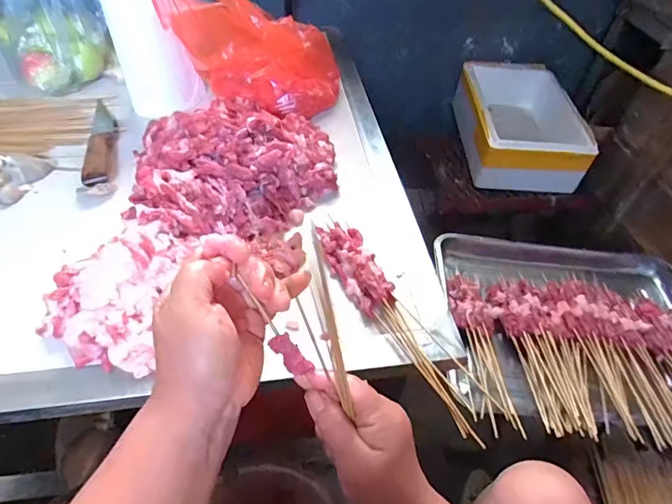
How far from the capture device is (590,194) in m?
1.037

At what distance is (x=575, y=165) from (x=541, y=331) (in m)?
0.451

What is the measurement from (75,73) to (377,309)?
0.659 metres

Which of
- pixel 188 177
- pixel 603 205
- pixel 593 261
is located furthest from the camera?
pixel 603 205

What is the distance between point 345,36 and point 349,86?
15.68 inches

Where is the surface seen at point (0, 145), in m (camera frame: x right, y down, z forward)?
(-0.497, -0.157, 0.643)

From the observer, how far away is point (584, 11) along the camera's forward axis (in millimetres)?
1110

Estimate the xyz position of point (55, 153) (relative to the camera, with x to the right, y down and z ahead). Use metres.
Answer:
(-0.405, -0.143, 0.627)

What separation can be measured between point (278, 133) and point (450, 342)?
34.3 centimetres

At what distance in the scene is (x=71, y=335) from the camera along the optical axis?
1.369 feet

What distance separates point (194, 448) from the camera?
0.831 feet

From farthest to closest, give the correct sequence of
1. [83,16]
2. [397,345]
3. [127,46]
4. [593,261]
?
[593,261] > [83,16] > [127,46] > [397,345]

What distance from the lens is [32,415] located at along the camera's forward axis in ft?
1.316

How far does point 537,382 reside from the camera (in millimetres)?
604

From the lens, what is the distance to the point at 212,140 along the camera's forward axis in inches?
22.10

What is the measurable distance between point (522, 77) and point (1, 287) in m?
1.148

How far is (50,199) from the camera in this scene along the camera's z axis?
569 mm

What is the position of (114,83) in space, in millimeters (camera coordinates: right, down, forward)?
(-391, -298, 767)

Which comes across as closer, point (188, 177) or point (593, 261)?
point (188, 177)

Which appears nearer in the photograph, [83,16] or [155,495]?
[155,495]

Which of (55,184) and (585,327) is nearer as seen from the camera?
(55,184)

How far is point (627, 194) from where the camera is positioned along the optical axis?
94.6cm

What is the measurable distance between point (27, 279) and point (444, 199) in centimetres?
79.9
